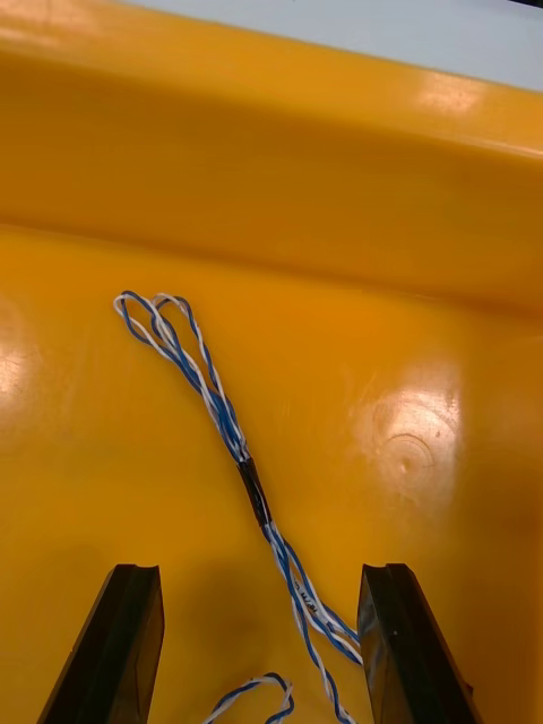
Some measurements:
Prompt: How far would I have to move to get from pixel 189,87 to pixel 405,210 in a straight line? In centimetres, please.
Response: Roughly 5.5 centimetres.

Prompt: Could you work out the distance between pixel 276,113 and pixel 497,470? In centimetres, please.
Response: Roughly 12.2 centimetres.

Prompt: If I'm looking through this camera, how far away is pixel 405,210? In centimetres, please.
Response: Roughly 10.5 centimetres.

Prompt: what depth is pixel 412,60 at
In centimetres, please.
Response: Roughly 16.8 centimetres.

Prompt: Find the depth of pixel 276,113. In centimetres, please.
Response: Roughly 8.2 centimetres.

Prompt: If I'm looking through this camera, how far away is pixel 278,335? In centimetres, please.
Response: Roughly 14.0 centimetres.

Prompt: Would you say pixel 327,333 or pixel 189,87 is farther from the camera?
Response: Pixel 327,333.

